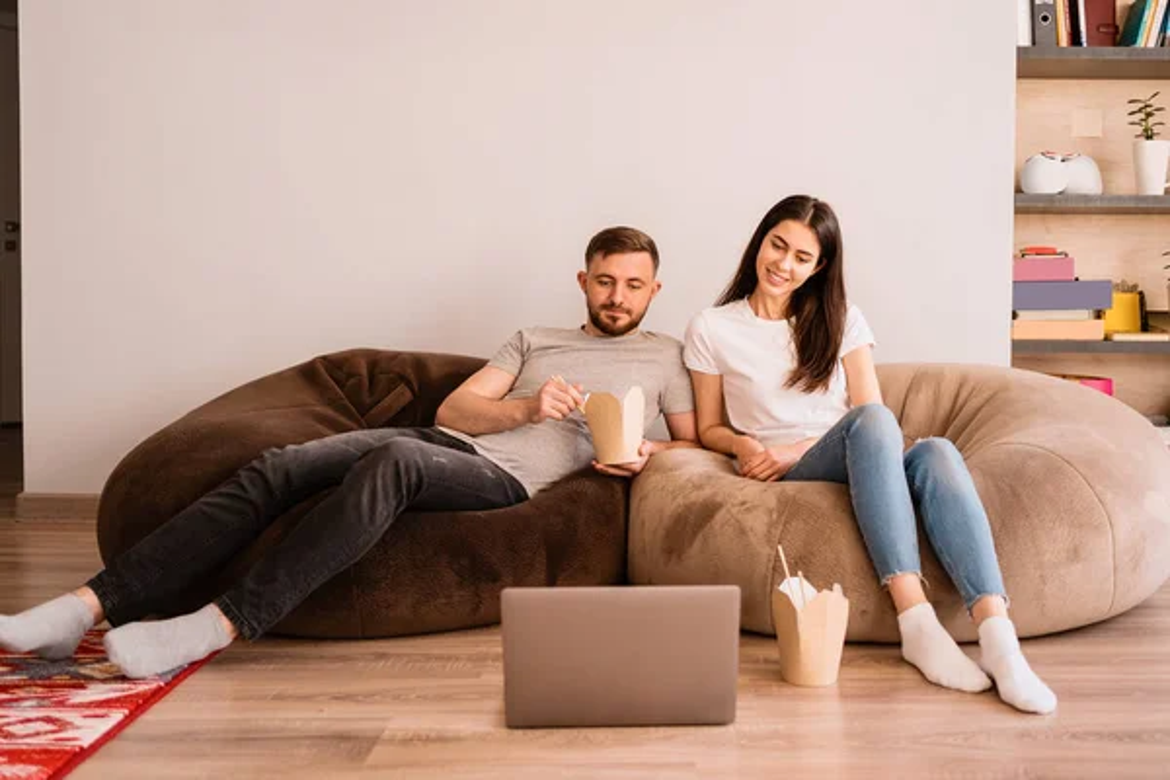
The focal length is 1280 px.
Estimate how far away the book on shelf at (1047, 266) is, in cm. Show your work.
Edge pixels: (1012, 269), (1074, 267)
Real size ≈ 19.0 cm
Apparent size = √((1074 − 1012)² + (269 − 267)²) = 62 px
Depth = focal length × real size ÷ apparent size = 1280 × 19.0 ÷ 62 = 392.3 cm
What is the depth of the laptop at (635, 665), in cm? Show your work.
Edge pixels: (502, 658), (738, 655)
Real size ≈ 35.2 cm
Apparent size = √((738 − 502)² + (658 − 655)²) = 236 px
Depth = focal length × real size ÷ apparent size = 1280 × 35.2 ÷ 236 = 190.9 cm
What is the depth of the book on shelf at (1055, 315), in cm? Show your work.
Edge pixels: (1014, 314), (1096, 314)
Real size ≈ 25.2 cm
Apparent size = 1096 − 1014 = 82 px
Depth = focal length × real size ÷ apparent size = 1280 × 25.2 ÷ 82 = 393.4 cm
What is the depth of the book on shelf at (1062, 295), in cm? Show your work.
Edge pixels: (1012, 295), (1112, 295)
Real size ≈ 30.6 cm
Apparent size = 1112 − 1012 = 100 px
Depth = focal length × real size ÷ apparent size = 1280 × 30.6 ÷ 100 = 391.7 cm
